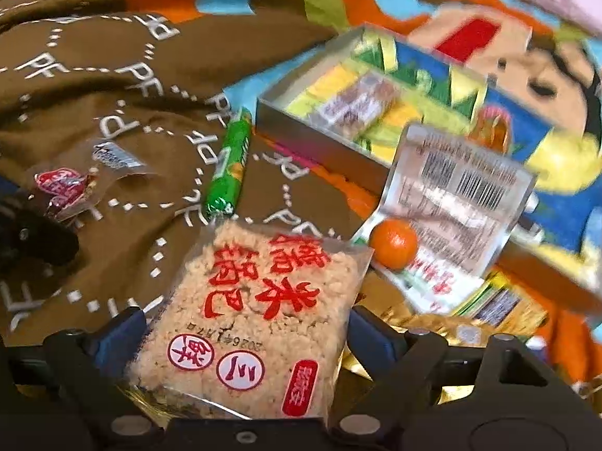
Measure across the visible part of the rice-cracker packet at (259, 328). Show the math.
Physical size ≈ 6.2 cm
Edge pixels: (166, 303), (342, 350)
Apparent size = sqrt((342 - 166)^2 + (350 - 303)^2) = 182 px
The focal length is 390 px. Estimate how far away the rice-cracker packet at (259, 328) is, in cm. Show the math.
Depth = focal length * physical size / apparent size = 390 * 6.2 / 182 = 13.3 cm
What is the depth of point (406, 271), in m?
0.235
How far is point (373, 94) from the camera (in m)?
0.322
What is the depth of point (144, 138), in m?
0.239
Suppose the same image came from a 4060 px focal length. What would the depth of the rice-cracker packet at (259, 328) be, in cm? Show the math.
Depth = focal length * physical size / apparent size = 4060 * 6.2 / 182 = 138.3 cm
